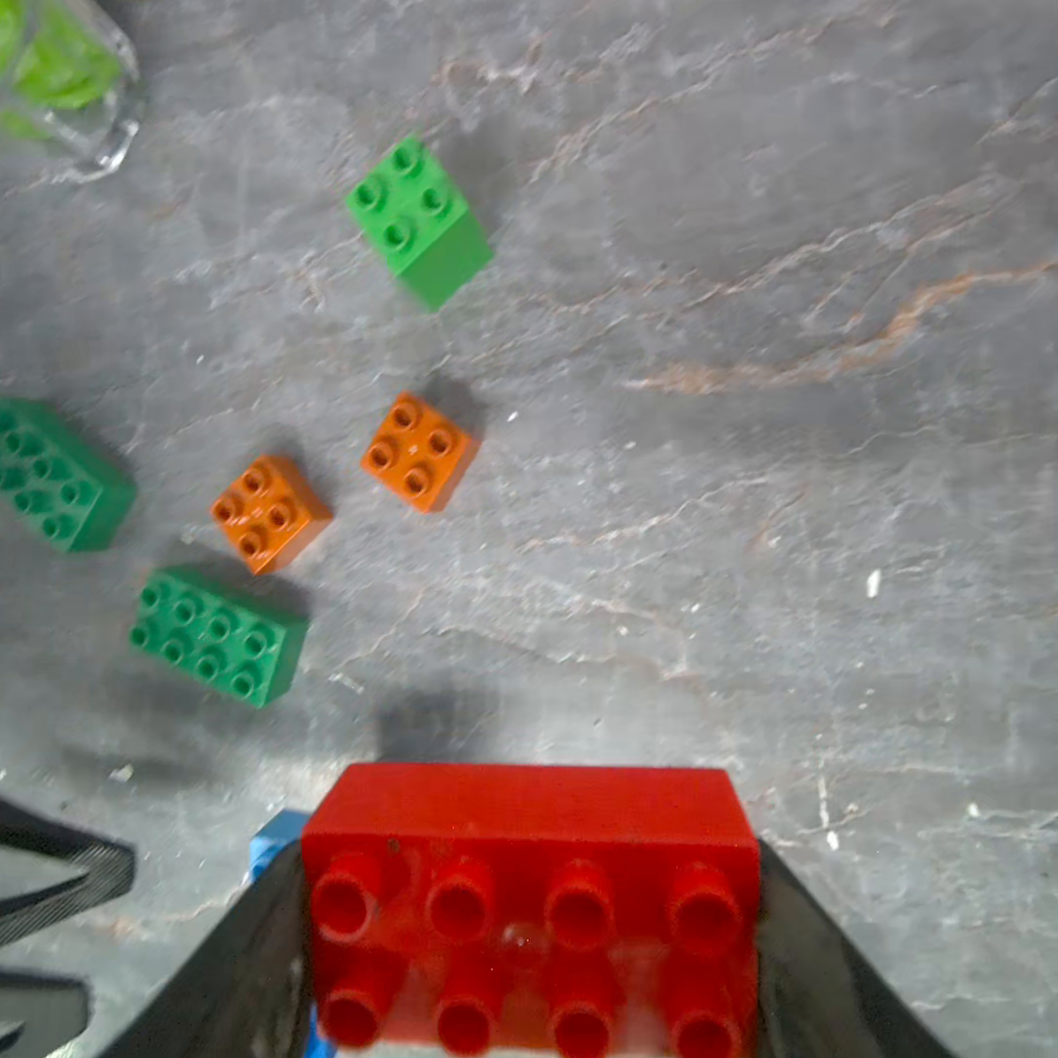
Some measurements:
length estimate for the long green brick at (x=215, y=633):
0.065 m.
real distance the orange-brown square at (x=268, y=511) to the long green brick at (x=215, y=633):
0.051 m.
